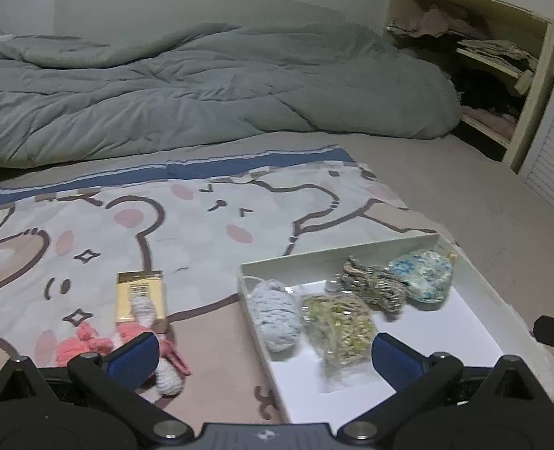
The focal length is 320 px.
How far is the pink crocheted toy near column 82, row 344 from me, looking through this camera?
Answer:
236mm
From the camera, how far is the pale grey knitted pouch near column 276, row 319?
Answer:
306mm
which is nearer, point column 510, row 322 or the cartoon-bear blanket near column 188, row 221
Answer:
point column 510, row 322
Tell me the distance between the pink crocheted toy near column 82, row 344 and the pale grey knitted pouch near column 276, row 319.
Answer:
188mm
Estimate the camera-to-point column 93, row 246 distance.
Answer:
389mm
